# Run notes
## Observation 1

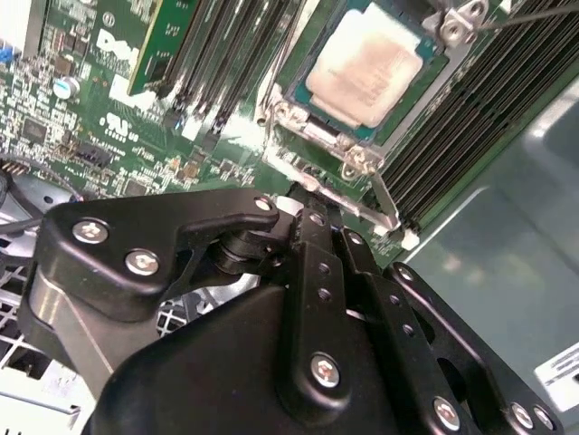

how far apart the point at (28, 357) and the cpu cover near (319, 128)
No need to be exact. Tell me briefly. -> Estimated: 200 mm.
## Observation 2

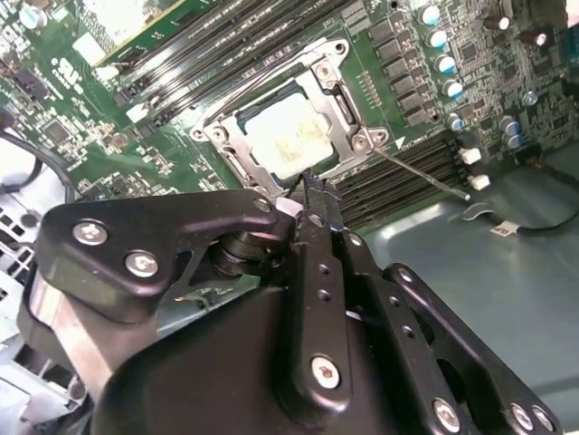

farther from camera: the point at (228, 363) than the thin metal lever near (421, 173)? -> no
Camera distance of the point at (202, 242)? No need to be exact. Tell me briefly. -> 93 mm from the camera.
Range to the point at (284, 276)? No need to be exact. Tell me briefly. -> Around 95 mm.
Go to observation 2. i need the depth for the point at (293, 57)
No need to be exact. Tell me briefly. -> Approximately 190 mm.
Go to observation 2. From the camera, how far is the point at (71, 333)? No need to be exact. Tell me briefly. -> About 66 mm.
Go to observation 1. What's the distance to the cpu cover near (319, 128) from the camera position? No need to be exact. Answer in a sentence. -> Its depth is about 182 mm.
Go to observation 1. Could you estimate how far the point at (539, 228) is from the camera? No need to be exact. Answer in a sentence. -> I'd say 157 mm.
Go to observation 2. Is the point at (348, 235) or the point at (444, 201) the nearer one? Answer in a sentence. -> The point at (348, 235) is closer to the camera.
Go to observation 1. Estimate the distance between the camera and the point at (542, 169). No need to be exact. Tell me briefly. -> 169 mm, roughly.
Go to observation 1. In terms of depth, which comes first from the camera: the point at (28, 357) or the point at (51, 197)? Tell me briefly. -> The point at (28, 357).
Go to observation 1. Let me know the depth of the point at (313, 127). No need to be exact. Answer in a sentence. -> It's 182 mm away.
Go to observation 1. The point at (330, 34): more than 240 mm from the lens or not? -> no
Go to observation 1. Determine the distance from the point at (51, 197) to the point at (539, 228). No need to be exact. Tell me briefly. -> Best guess: 273 mm.
